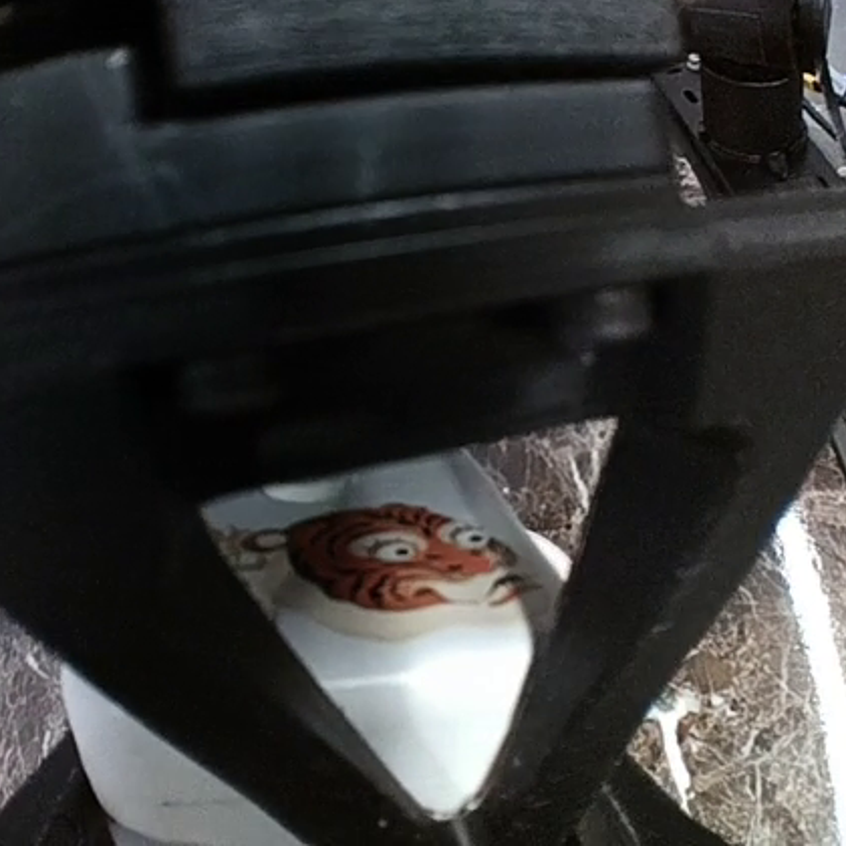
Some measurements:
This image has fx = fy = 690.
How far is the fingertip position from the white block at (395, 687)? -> 0.043 m
